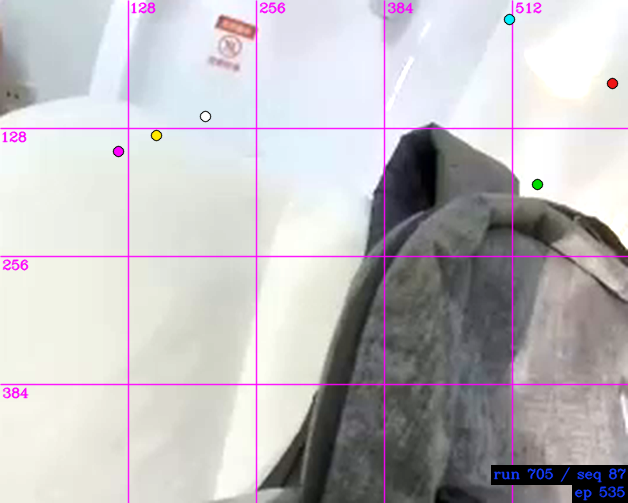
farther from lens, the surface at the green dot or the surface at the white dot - the surface at the green dot
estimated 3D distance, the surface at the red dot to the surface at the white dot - 0.780 metres
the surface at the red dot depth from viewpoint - 0.569 metres
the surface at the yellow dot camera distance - 0.193 metres
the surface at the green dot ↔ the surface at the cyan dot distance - 0.321 metres
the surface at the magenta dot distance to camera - 0.179 metres
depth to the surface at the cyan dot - 0.524 metres
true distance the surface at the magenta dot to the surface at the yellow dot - 0.024 metres
